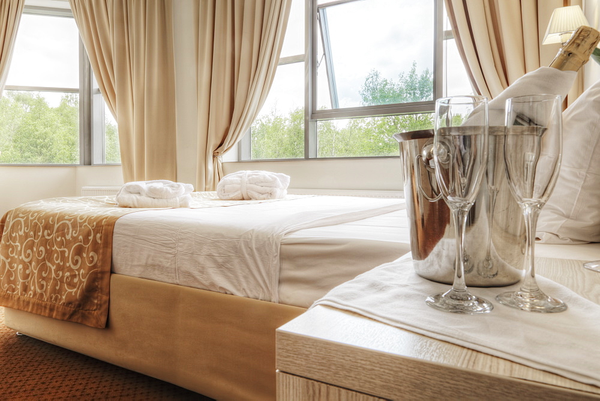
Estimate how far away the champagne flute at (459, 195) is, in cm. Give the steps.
Opposite edges: (459, 95), (458, 313)
Real size ≈ 22.8 cm
Apparent size = √((459 − 458)² + (313 − 95)²) = 218 px
Focal length ≈ 390 px
Depth = focal length × real size ÷ apparent size = 390 × 22.8 ÷ 218 = 40.8 cm
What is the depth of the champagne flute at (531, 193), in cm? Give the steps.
Opposite edges: (532, 94), (531, 311)
Real size ≈ 23.3 cm
Apparent size = √((532 − 531)² + (311 − 94)²) = 217 px
Depth = focal length × real size ÷ apparent size = 390 × 23.3 ÷ 217 = 41.9 cm
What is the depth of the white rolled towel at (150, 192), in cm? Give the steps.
Opposite edges: (117, 193), (190, 193)
Real size ≈ 33.9 cm
Apparent size = 190 − 117 = 73 px
Depth = focal length × real size ÷ apparent size = 390 × 33.9 ÷ 73 = 181.1 cm
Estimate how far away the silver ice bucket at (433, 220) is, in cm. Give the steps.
Opposite edges: (491, 126), (491, 286)
Real size ≈ 20.6 cm
Apparent size = 286 − 126 = 160 px
Depth = focal length × real size ÷ apparent size = 390 × 20.6 ÷ 160 = 50.2 cm
